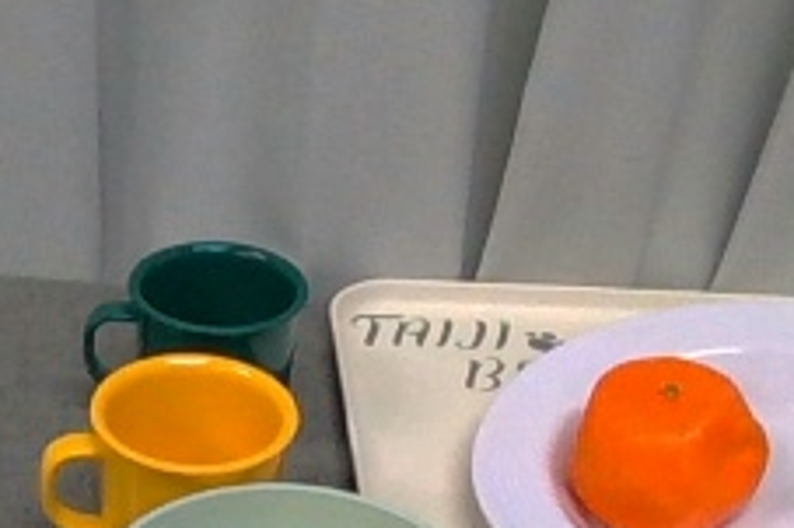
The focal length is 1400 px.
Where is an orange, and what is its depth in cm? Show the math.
Location: (666, 459)
Edges: (581, 423), (761, 479)
Apparent size = sqrt((761 - 581)^2 + (479 - 423)^2) = 189 px
Real size: about 7.1 cm
Distance = focal length * real size / apparent size = 1400 * 7.1 / 189 = 52.6 cm
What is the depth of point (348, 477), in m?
0.599
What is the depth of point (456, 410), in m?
0.643
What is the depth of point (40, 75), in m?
0.672
